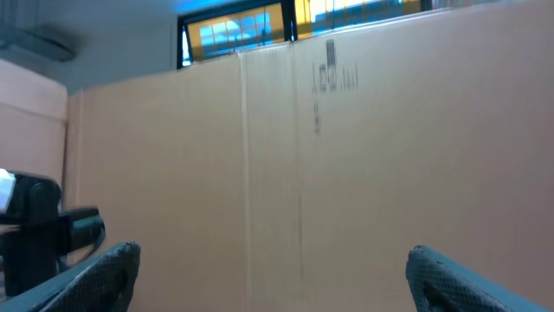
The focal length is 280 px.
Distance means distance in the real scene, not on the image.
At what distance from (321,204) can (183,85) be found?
1.720 feet

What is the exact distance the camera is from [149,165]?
84.4cm

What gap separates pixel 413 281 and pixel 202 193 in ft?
2.37

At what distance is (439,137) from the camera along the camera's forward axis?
585 millimetres

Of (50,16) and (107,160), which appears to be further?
(50,16)

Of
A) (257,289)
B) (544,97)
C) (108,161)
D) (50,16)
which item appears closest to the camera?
(544,97)

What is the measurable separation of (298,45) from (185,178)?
1.544 ft

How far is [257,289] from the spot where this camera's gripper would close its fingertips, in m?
0.67

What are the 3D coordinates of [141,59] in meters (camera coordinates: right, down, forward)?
(-1.206, -0.864, 2.530)

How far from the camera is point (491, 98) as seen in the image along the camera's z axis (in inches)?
22.04

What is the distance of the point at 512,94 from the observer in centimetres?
54.9

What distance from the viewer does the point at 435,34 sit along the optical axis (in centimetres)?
60.6

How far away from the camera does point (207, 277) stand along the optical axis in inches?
29.23

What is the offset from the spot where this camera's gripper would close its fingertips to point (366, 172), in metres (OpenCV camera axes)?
(0.207, 0.004, 0.535)

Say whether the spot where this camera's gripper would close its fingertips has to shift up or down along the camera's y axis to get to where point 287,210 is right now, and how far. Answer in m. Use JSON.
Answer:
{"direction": "down", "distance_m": 0.100}

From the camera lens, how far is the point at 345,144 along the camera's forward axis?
0.65 m

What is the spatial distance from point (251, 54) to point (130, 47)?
7.684ft

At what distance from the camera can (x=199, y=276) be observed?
2.461 ft

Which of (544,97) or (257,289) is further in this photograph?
(257,289)

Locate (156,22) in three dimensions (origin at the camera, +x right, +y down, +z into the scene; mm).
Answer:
(-1056, -1176, 2490)

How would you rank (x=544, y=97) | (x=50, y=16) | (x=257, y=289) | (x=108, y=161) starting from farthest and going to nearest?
1. (x=50, y=16)
2. (x=108, y=161)
3. (x=257, y=289)
4. (x=544, y=97)

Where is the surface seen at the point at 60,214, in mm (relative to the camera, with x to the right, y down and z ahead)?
(-326, 91, 423)

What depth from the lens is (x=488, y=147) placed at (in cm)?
55.4

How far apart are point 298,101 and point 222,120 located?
0.22 metres

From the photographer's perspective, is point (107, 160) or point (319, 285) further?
point (107, 160)

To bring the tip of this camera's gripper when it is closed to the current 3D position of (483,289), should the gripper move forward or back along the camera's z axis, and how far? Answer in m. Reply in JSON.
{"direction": "back", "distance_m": 0.031}

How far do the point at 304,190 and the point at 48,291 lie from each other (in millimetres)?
627
